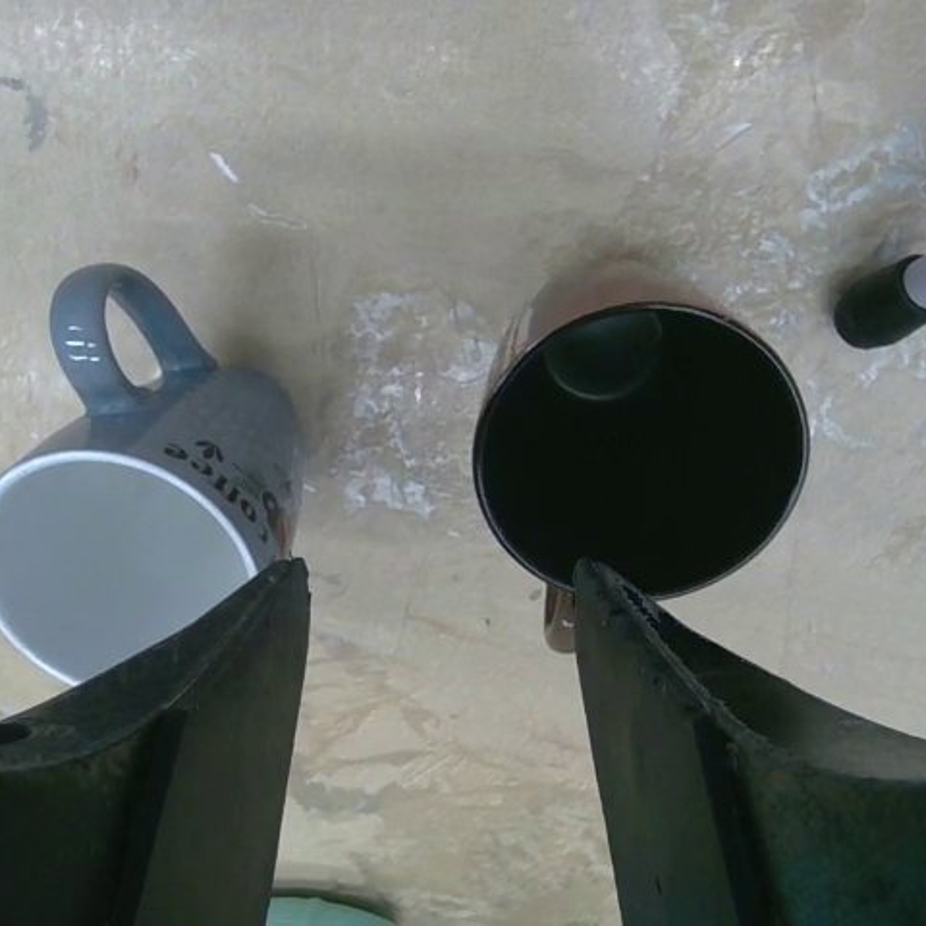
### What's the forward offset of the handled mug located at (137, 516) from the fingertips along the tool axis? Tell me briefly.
Roughly 4 centimetres.

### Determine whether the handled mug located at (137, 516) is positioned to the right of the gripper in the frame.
no

